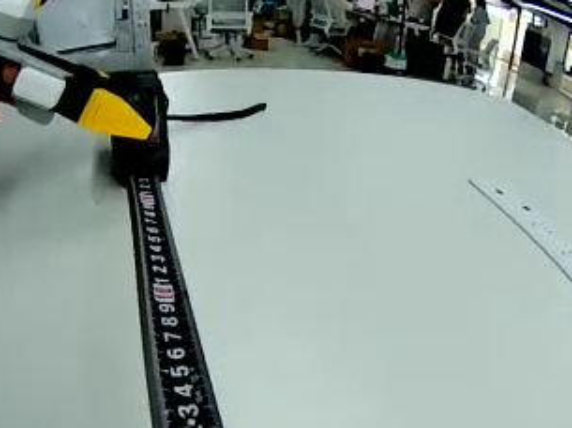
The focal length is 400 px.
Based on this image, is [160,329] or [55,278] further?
[55,278]

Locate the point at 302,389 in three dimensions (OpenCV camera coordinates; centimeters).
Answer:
(1.0, 7.7, 16.6)

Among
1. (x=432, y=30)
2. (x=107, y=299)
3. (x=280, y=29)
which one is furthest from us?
(x=280, y=29)

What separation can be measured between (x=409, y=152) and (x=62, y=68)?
352 millimetres

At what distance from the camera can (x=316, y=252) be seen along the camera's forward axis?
9.87 inches

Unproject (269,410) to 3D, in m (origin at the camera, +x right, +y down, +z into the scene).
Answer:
(-0.005, 0.083, 0.154)

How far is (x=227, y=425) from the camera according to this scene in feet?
0.476

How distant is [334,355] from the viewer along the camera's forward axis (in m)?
0.184

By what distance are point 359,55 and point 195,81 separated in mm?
4229

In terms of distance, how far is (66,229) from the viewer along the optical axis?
244mm

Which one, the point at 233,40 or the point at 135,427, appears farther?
the point at 233,40

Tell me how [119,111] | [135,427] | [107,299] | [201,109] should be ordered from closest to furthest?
[135,427]
[107,299]
[119,111]
[201,109]

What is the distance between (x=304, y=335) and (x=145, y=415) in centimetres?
8.8

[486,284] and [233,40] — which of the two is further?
[233,40]

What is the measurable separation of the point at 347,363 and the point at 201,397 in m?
0.074

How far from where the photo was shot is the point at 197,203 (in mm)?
284

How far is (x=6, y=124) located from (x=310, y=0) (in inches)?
217.12

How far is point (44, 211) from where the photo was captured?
0.853 ft

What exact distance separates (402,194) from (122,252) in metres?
0.231

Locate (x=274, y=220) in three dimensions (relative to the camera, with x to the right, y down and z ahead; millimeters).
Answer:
(-8, 5, 275)

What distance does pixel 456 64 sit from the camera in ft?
16.073

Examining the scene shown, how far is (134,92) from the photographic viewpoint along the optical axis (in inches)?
10.88

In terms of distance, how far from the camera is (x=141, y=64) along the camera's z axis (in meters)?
1.024
